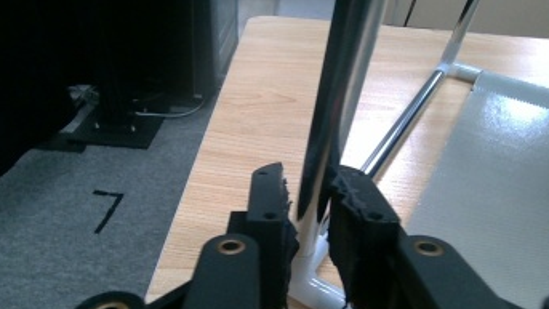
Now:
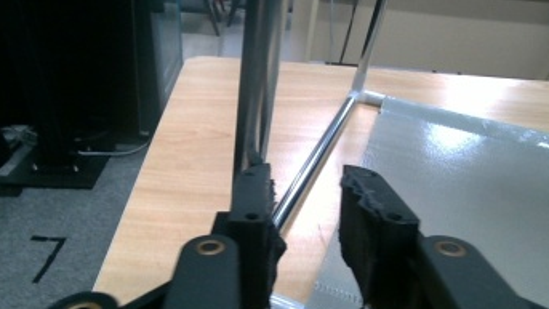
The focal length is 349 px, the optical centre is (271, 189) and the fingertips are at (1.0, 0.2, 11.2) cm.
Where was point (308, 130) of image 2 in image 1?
[385, 99]
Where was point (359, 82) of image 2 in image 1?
[451, 53]
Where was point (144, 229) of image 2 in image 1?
[211, 193]
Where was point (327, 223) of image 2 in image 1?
[398, 198]
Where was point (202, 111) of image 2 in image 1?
[266, 73]
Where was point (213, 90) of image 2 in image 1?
[277, 52]
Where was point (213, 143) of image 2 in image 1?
[278, 107]
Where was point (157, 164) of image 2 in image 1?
[222, 126]
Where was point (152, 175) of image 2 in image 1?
[217, 138]
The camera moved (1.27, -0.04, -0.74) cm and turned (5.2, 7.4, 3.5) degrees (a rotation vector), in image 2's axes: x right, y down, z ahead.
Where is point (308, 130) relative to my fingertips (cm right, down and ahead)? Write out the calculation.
Match in image 1: (385, 99)
Lens distortion: small, but the shift is too small to rely on once the turn is undone
Estimated depth ≈ 28.6 cm
Right of the camera = (x - centre x) · depth / focal length = (308 - 271) · 28.6 / 349 = 3.0 cm
Down from the camera = (y - centre y) · depth / focal length = (130 - 189) · 28.6 / 349 = -4.8 cm
Offset = (right, down, depth) - fingertips = (3.0, -4.8, 28.6) - (1.0, 0.2, 11.2) = (2.0, -5.0, 17.4) cm
Is that point where the fingertips would close? no
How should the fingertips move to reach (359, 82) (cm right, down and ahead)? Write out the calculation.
Match in image 1: (451, 53)
Lens distortion: too large to triangulate
Estimated depth ≈ 34.6 cm
Right of the camera = (x - centre x) · depth / focal length = (359 - 271) · 34.6 / 349 = 8.7 cm
Down from the camera = (y - centre y) · depth / focal length = (82 - 189) · 34.6 / 349 = -10.6 cm
Offset = (right, down, depth) - fingertips = (8.7, -10.6, 34.6) - (1.0, 0.2, 11.2) = (7.7, -10.8, 23.4) cm
Is that point where the fingertips would close? no
